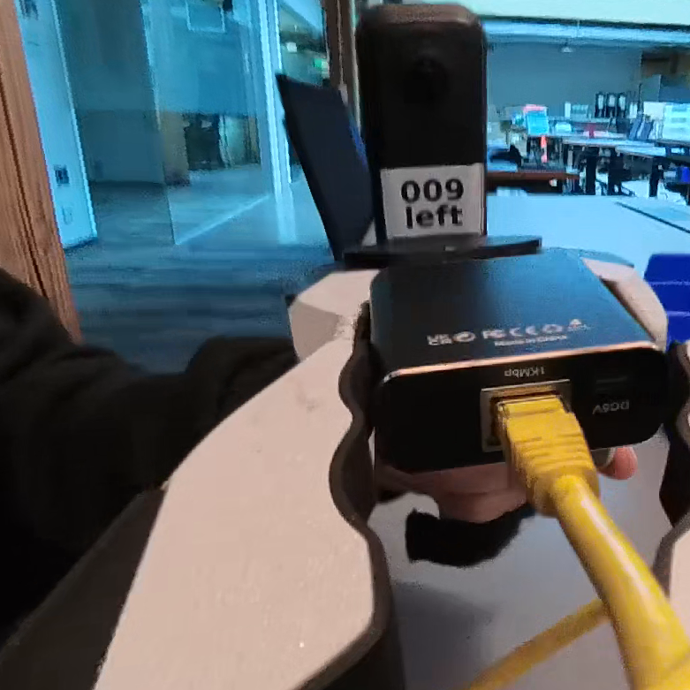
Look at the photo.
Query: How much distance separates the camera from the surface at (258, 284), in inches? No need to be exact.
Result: 174 in
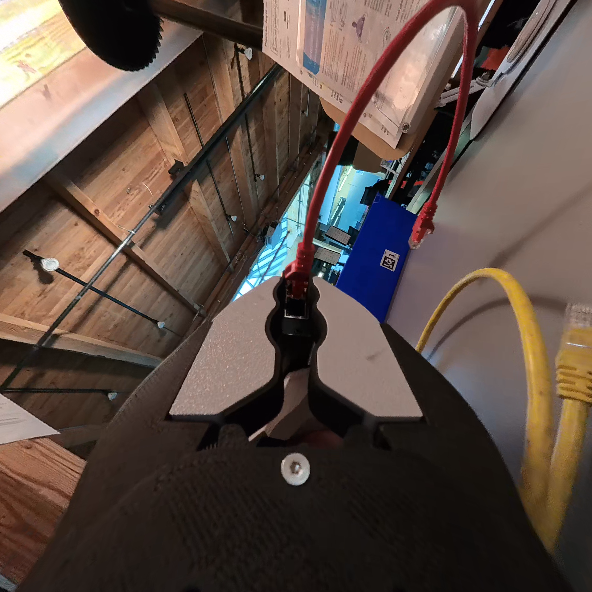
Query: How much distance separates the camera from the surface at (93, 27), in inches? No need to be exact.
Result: 32 in
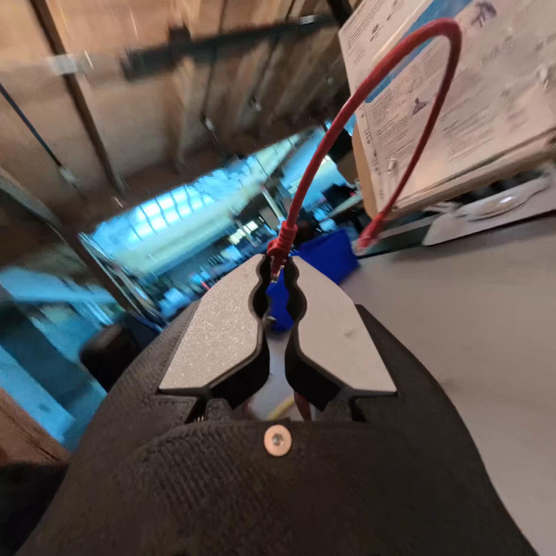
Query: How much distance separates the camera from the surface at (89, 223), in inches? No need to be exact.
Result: 179 in
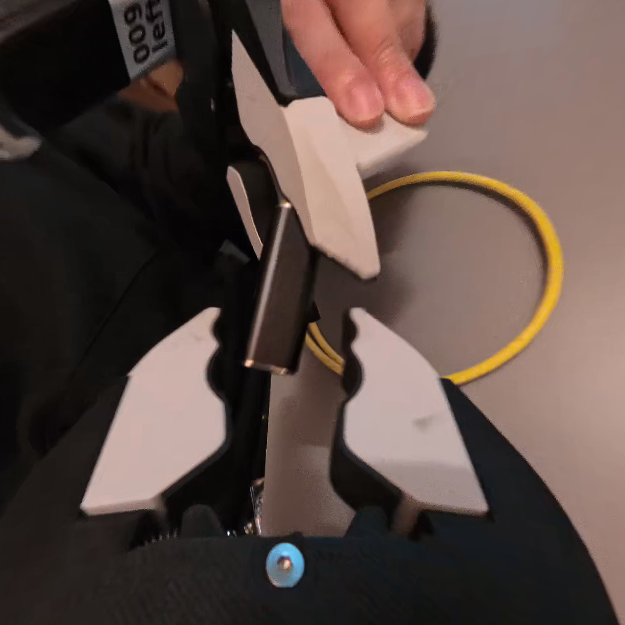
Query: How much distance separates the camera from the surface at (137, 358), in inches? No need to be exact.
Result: 10 in
